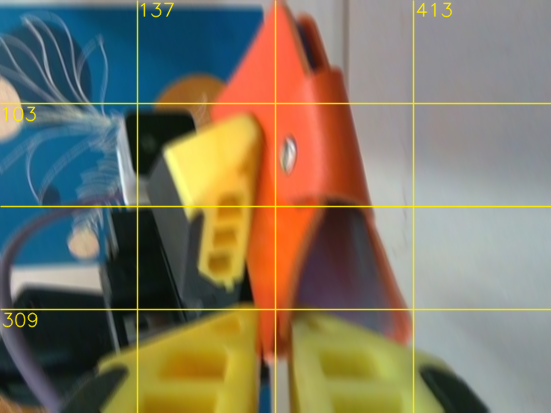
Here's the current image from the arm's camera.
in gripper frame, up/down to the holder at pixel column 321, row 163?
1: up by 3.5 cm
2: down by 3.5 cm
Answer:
1
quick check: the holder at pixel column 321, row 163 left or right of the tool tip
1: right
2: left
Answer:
1
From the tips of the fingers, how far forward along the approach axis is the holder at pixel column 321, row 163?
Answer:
1.5 cm
